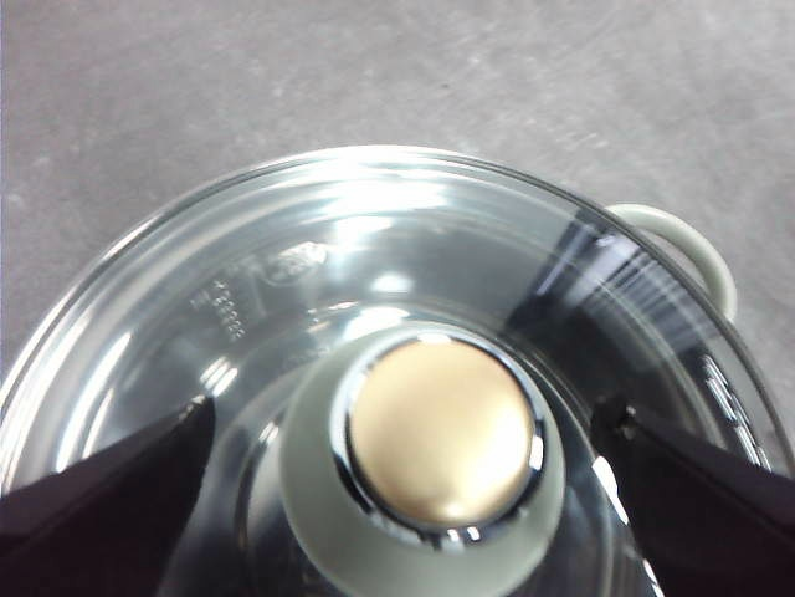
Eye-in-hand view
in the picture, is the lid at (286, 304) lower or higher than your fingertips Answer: higher
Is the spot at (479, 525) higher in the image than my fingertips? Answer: no
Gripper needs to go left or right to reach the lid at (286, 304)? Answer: left
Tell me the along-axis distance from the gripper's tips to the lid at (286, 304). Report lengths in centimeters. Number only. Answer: 9.5
